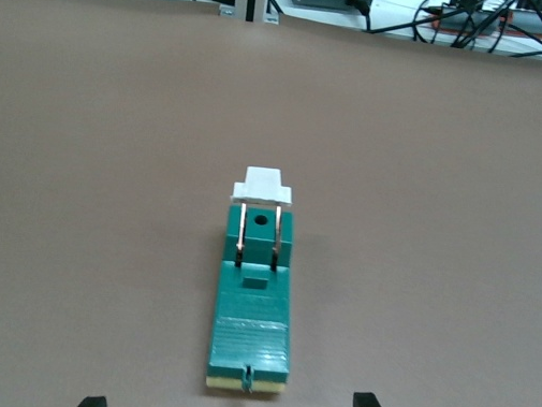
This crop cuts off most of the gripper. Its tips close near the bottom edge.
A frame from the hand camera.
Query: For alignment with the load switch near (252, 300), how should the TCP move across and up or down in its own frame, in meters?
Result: 0.007 right, 0.025 up
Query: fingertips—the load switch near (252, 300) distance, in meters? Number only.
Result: 0.080
